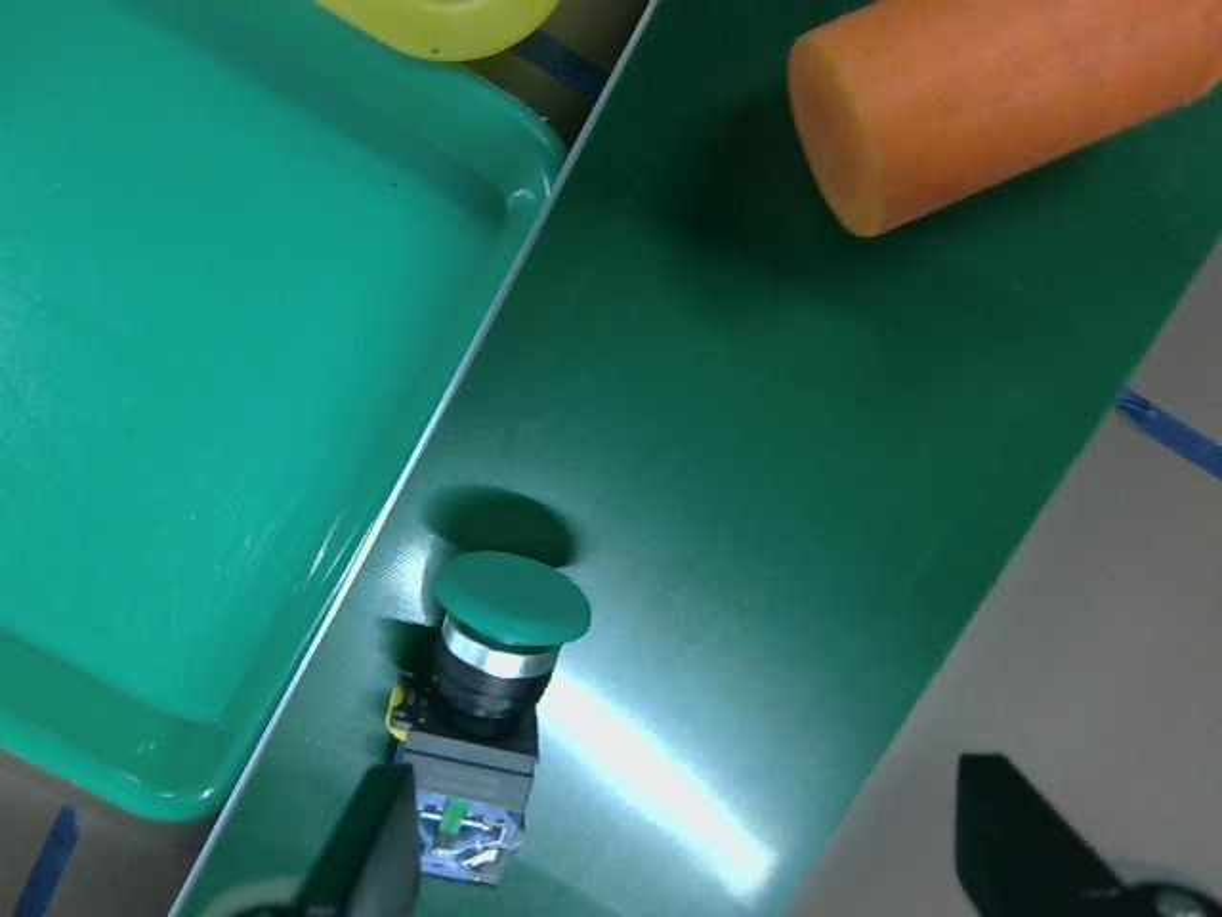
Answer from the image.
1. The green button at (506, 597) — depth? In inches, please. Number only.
8.4
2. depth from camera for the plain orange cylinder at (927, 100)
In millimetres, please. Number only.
169
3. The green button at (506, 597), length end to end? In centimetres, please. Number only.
3.9
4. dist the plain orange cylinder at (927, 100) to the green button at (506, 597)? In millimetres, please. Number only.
140
